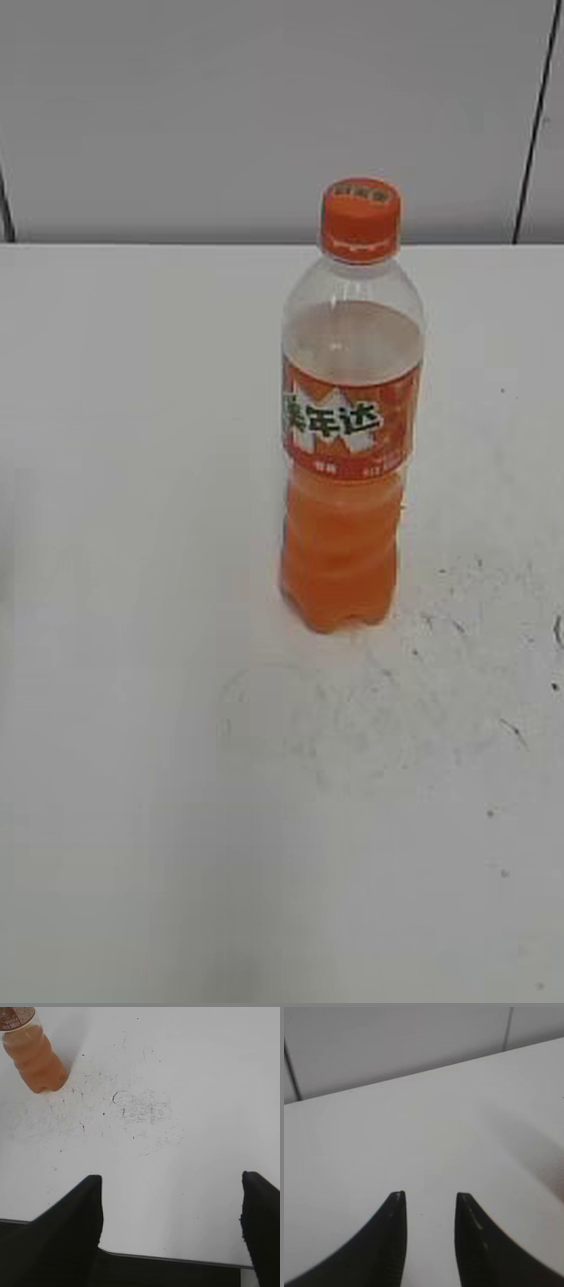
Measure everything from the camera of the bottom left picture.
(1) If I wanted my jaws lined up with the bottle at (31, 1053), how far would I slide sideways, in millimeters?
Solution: The sideways correction needed to align the end effector with the bottle at (31, 1053) is 176 mm to the left.
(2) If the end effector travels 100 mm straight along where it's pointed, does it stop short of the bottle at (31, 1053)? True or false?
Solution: true
